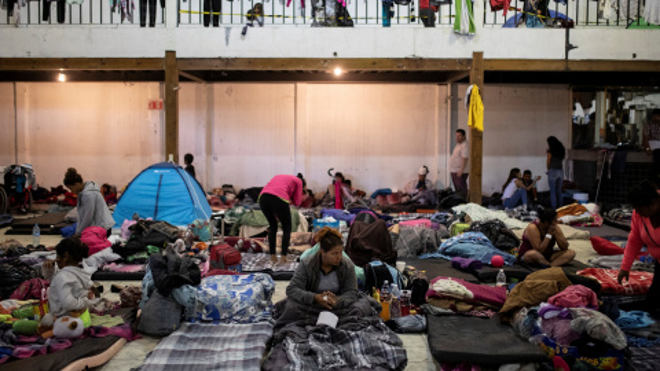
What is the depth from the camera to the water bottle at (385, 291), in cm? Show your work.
Edge pixels: (385, 280), (384, 301)
Real span parallel to the image plane ≈ 19.9 cm
Span in pixels = sqrt((385 - 384)^2 + (301 - 280)^2) = 21 px
Focal length ≈ 690 px
Distance from the camera = focal length * real span / span in pixels = 690 * 19.9 / 21 = 653.9 cm
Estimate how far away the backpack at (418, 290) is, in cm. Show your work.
Edge pixels: (415, 269), (418, 307)
Real span parallel to the image plane ≈ 36.9 cm
Span in pixels = sqrt((418 - 415)^2 + (307 - 269)^2) = 38 px
Distance from the camera = focal length * real span / span in pixels = 690 * 36.9 / 38 = 670.0 cm
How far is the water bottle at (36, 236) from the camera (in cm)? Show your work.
Edge pixels: (36, 223), (36, 246)
Real span parallel to the image plane ≈ 33.4 cm
Span in pixels = 246 - 223 = 23 px
Distance from the camera = focal length * real span / span in pixels = 690 * 33.4 / 23 = 1002.0 cm
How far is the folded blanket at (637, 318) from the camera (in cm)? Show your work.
Edge pixels: (615, 320), (654, 320)
Real span parallel to the image plane ≈ 33.6 cm
Span in pixels = 654 - 615 = 39 px
Distance from the camera = focal length * real span / span in pixels = 690 * 33.6 / 39 = 594.5 cm
